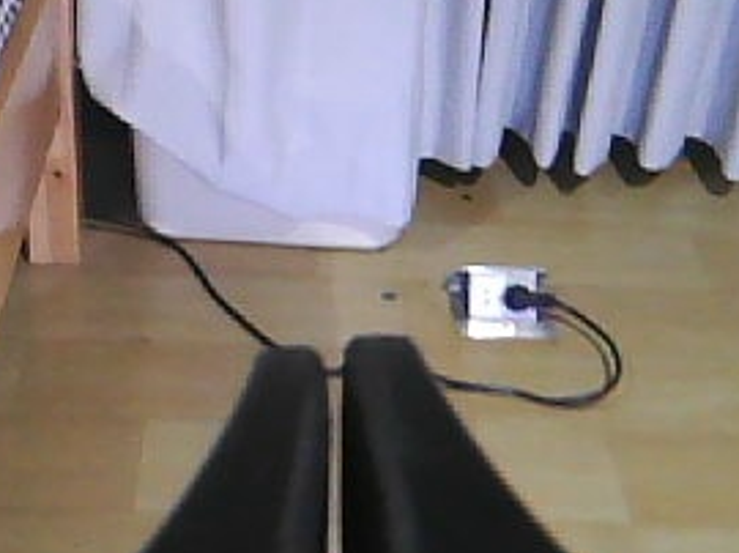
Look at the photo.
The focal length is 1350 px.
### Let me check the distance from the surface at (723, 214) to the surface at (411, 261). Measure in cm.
45 cm

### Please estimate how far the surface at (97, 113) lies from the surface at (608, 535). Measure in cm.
76 cm

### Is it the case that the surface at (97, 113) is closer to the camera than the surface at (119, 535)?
no

